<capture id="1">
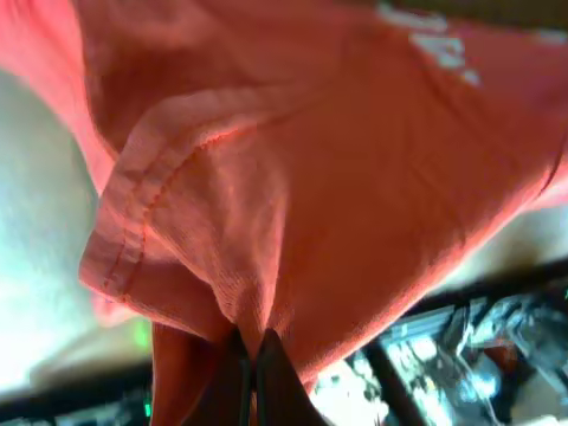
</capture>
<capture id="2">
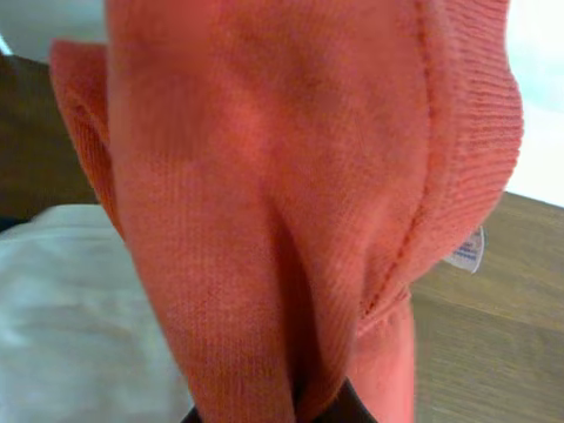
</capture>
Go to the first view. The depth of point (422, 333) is forty-eight centimetres.
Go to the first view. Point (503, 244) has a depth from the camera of forty-three centimetres.
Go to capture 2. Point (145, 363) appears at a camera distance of thirty-two centimetres.
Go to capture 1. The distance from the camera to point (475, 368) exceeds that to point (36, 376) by nineteen centimetres.
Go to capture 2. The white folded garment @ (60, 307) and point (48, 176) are fourteen centimetres apart.
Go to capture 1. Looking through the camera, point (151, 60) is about eighteen centimetres away.
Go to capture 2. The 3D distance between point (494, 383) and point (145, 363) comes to thirty-two centimetres.
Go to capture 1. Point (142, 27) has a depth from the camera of seventeen centimetres.
